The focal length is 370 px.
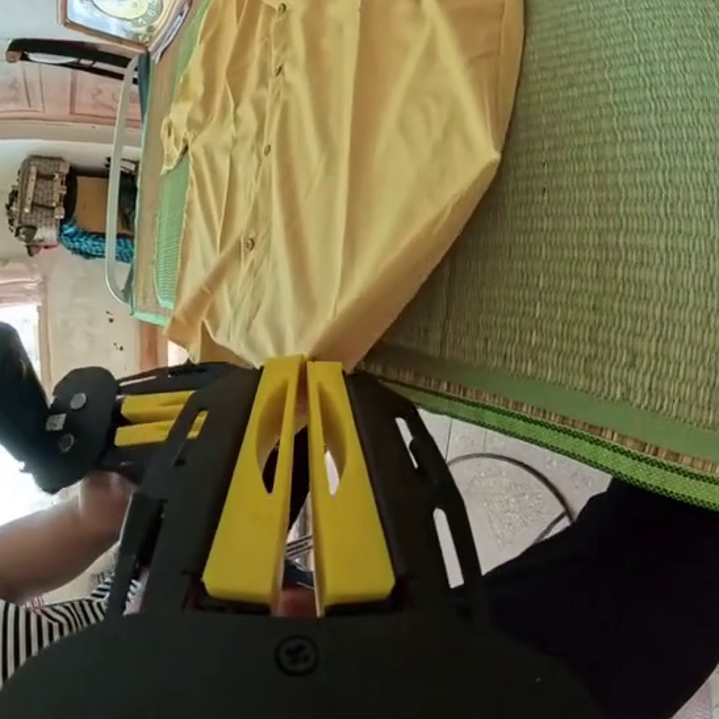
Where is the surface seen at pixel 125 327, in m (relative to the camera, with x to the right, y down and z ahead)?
(-1.847, -0.266, 2.526)

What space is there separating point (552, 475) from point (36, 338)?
3092 millimetres

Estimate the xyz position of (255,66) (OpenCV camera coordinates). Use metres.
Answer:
(-0.112, -0.360, 0.355)

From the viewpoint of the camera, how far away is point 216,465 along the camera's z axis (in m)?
0.074

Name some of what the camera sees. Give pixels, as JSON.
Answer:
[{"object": "clock", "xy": [117, 0]}]

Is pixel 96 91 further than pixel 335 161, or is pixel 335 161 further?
pixel 96 91

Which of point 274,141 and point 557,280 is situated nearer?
point 557,280

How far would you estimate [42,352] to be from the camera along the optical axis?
6.749 feet

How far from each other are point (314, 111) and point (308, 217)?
10.2 cm

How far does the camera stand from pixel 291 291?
30.5cm

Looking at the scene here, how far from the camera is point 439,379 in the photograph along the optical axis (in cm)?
22.0

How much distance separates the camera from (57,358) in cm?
215.1

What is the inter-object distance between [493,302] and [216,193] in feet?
1.340

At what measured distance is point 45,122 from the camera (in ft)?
3.799

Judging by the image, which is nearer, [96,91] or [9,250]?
[96,91]

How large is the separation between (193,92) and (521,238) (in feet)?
2.094

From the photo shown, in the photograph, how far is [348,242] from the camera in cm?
24.8

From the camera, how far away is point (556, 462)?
0.667 m
